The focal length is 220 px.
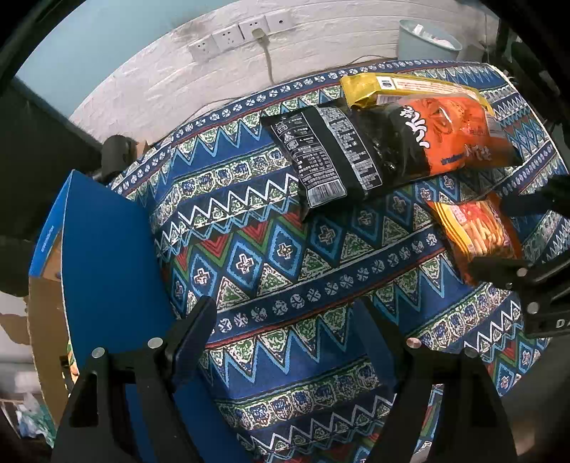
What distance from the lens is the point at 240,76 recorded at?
1.963ft

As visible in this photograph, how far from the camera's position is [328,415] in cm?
12.8

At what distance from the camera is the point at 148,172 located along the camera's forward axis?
227 mm

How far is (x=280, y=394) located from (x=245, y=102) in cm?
27.9

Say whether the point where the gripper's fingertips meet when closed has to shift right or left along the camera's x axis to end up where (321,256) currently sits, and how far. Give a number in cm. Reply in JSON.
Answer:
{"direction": "right", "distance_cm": 3.0}

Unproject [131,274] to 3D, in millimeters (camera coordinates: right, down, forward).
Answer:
(-124, 28, 146)

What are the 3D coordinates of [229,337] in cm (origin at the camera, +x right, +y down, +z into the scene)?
(-4.1, 7.3, 15.1)

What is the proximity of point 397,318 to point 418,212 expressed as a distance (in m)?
0.095

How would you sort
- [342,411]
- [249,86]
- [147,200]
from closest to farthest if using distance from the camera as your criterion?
[342,411], [147,200], [249,86]

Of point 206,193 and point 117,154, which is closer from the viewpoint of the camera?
point 206,193

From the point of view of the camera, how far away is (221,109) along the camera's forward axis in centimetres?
20.6

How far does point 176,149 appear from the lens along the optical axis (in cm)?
20.2

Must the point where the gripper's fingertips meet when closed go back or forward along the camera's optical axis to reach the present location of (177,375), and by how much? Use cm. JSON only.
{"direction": "back", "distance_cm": 7.0}

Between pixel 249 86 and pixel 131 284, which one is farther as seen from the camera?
pixel 249 86

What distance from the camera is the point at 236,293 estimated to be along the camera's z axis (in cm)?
16.2

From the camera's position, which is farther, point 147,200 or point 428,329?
point 147,200

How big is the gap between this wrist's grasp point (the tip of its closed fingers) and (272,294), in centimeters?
3.3

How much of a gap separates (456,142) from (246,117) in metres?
0.203

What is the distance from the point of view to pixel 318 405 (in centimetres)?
13.2

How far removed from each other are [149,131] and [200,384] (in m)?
0.881

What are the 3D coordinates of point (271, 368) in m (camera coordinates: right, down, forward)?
(-0.009, 0.096, 0.144)

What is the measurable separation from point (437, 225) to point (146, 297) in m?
0.259

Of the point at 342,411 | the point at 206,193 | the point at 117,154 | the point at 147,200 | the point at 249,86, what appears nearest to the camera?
the point at 342,411

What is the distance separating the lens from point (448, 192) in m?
0.168

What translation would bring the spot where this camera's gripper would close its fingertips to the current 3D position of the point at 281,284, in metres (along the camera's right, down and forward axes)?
(-0.001, -0.001, 0.034)

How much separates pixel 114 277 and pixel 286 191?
158 mm

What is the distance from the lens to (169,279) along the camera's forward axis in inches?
7.14
